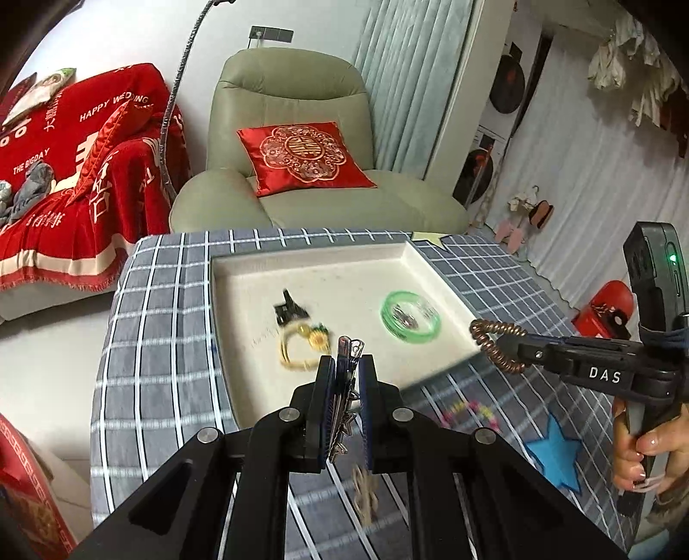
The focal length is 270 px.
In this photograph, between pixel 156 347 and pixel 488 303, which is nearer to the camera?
pixel 156 347

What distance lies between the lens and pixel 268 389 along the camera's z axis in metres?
0.214

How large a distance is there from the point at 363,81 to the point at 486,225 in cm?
184.6

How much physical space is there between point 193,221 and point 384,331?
1.548ft

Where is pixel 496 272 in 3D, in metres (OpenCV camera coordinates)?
(0.300, -0.044, 0.477)

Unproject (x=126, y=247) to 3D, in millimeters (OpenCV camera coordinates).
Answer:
(-657, -140, 577)

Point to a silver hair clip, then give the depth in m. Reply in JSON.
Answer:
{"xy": [347, 353], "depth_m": 0.124}

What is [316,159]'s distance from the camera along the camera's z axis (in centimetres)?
81.3

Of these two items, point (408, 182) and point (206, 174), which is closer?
point (206, 174)

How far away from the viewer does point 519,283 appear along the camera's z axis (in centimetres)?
47.2

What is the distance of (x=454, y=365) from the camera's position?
0.248 metres

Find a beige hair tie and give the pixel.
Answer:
(364,496)

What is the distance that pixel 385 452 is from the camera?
0.062 meters

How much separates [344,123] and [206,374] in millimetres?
1198

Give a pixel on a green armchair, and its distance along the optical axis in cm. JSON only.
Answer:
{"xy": [297, 151], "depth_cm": 79.5}

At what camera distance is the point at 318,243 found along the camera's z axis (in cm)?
40.6

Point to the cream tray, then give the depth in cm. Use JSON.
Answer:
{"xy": [241, 345], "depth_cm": 24.0}

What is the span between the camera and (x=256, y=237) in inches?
15.04

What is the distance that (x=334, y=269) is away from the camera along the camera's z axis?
35.9 centimetres

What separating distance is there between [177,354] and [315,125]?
3.309 feet

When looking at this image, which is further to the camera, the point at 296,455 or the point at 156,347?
the point at 156,347
